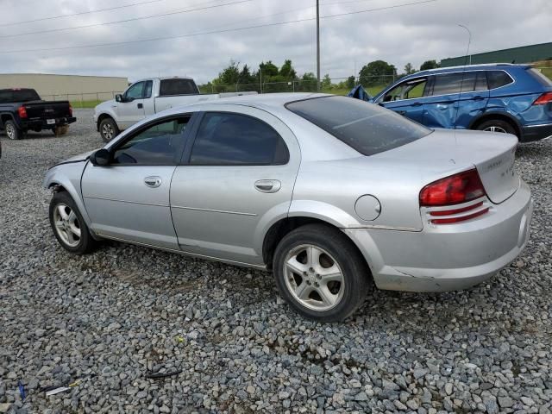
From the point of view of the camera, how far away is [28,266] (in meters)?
4.55

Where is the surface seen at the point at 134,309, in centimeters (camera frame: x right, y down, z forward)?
(-113, 81, 359)

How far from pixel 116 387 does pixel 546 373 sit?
246cm

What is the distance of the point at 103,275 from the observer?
4.23 metres

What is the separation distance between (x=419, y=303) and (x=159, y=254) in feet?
8.49

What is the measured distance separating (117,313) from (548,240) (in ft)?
12.9

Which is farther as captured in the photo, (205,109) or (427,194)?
(205,109)

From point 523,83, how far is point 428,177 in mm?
6450

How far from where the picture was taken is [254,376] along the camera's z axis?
8.86ft

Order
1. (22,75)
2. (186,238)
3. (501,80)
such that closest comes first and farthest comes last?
(186,238), (501,80), (22,75)

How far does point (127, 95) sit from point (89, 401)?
1166cm

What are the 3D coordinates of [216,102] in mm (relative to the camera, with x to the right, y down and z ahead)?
(-493, -862, 3711)

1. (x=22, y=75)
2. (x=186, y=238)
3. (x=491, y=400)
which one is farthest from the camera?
(x=22, y=75)

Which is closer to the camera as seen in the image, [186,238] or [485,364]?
[485,364]

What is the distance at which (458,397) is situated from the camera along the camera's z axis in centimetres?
242

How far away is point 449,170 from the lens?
101 inches

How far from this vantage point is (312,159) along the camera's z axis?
2967 mm

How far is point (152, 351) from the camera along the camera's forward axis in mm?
3012

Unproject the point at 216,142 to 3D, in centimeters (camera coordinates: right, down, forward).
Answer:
(-47, -50, 351)

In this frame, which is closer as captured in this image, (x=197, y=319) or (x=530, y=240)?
(x=197, y=319)

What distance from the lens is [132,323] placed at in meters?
3.36

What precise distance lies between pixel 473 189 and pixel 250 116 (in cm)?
164

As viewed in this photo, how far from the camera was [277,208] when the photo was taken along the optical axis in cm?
304
